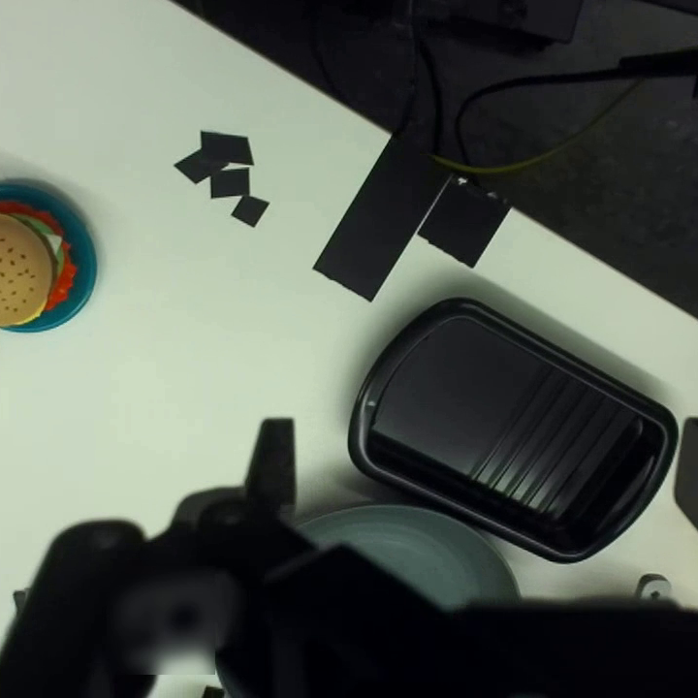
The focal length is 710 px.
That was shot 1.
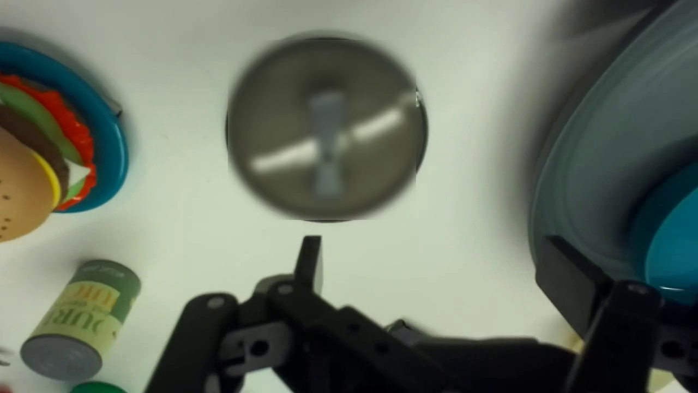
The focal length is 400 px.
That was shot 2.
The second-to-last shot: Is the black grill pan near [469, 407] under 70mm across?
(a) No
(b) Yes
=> (a) No
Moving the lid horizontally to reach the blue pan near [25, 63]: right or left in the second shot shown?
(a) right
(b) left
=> (b) left
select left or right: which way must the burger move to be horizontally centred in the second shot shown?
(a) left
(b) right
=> (b) right
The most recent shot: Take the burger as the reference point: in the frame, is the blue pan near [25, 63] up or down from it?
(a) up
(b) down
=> (a) up
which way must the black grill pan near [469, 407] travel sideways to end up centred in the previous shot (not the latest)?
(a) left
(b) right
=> (a) left
